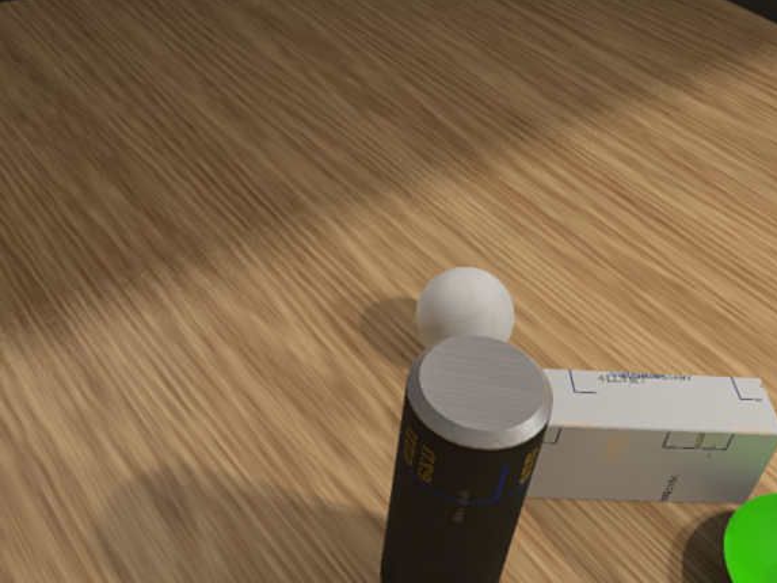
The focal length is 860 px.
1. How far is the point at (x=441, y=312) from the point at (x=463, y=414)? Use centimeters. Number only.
17
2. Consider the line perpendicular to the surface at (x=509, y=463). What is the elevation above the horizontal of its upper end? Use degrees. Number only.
0
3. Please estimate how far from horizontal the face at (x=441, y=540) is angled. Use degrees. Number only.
90
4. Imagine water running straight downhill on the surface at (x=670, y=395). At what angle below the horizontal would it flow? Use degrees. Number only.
0
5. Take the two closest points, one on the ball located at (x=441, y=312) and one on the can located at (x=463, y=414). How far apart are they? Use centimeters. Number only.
9
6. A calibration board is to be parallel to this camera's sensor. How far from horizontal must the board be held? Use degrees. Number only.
48
